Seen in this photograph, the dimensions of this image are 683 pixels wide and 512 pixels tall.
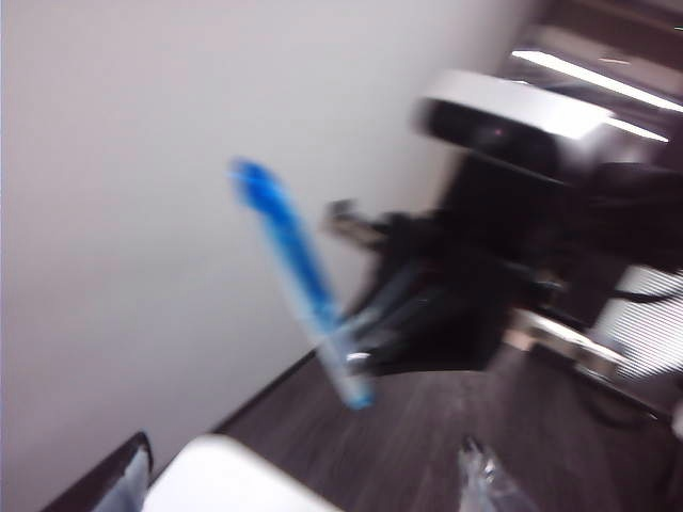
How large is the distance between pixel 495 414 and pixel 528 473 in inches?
14.22

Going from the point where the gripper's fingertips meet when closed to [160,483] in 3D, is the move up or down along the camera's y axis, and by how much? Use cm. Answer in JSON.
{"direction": "down", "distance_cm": 23.0}

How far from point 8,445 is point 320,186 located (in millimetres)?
807

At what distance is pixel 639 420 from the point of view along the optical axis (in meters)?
2.760

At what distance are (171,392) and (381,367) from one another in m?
1.040

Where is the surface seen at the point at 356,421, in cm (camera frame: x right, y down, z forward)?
(2.4, 63.2, 186.1)

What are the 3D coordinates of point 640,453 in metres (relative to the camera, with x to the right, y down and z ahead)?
(1.435, 0.974, 2.403)

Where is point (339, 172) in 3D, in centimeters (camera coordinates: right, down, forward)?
(-2.8, -22.4, 127.3)

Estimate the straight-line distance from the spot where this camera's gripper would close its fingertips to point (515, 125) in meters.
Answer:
0.161

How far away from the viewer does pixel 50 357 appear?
75.1cm

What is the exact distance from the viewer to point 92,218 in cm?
70.0

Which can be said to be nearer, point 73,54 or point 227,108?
point 73,54

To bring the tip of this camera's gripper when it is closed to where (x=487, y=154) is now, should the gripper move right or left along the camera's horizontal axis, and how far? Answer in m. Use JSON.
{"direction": "right", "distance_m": 0.070}

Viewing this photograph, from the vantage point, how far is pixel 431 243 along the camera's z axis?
0.779ft

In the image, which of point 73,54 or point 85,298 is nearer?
point 73,54

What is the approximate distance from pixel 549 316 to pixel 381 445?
1702 mm

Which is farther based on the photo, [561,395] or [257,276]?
[561,395]

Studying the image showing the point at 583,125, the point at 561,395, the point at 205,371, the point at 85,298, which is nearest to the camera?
the point at 583,125

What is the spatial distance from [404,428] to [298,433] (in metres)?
0.470

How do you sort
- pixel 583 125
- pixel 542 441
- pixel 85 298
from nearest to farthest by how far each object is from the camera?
pixel 583 125 < pixel 85 298 < pixel 542 441

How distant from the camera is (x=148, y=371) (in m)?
1.007

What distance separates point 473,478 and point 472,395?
7.987 feet

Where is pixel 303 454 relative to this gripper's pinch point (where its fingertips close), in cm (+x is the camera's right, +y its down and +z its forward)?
(-14.7, 61.9, 151.8)

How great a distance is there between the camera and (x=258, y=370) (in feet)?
4.745

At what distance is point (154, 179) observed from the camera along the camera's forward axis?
2.515 feet

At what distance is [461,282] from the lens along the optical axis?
0.224m

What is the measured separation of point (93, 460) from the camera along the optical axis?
99.3cm
